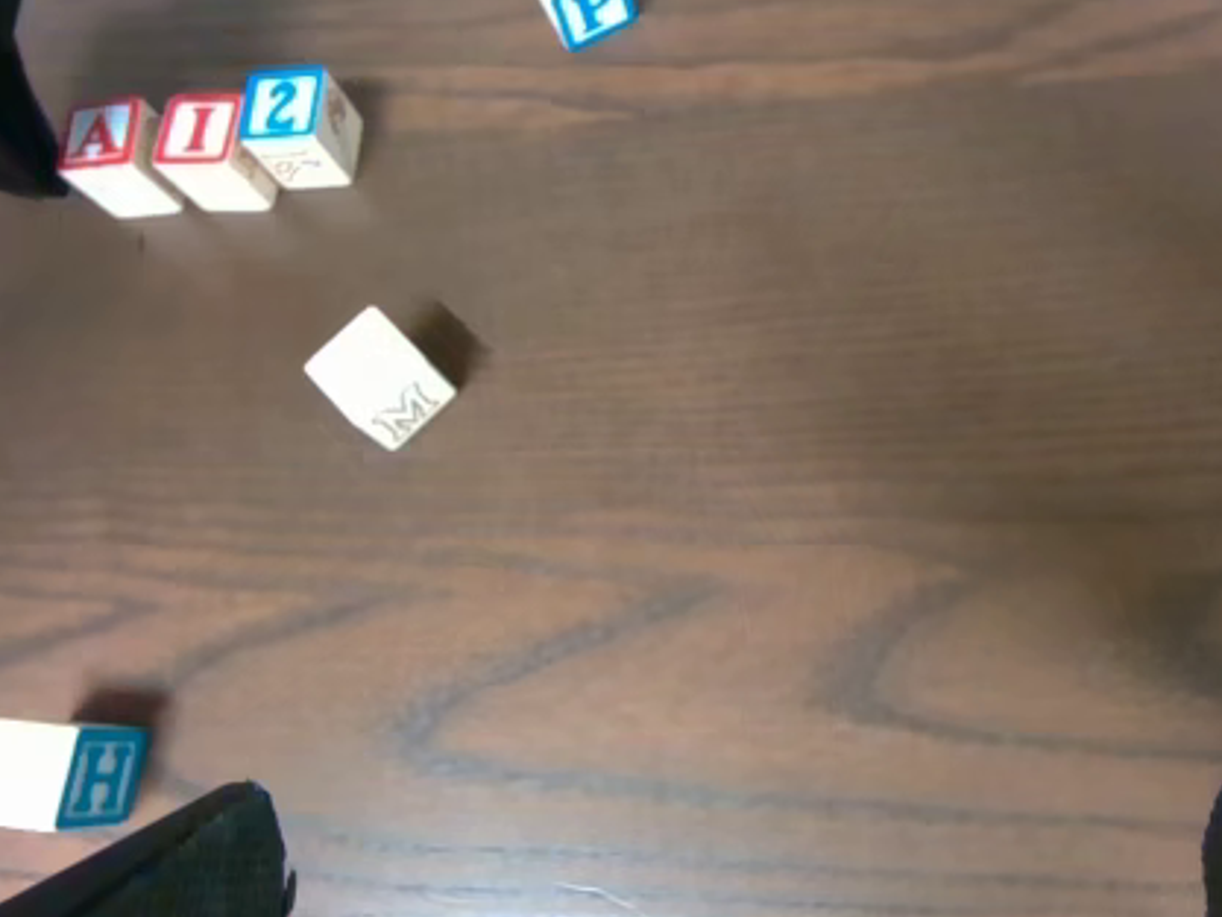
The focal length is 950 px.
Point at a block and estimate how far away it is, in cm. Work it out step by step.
Location: (57, 771)
Edges: (50, 829), (58, 724)
Size in pixels = √((58 - 50)² + (829 - 724)²) = 105 px
Real size ≈ 3.0 cm
Distance from the camera = focal length × real size / size in pixels = 950 × 3.0 / 105 = 27.1 cm
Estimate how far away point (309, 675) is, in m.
0.311
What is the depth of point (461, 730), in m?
0.300
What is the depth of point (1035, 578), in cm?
29.3
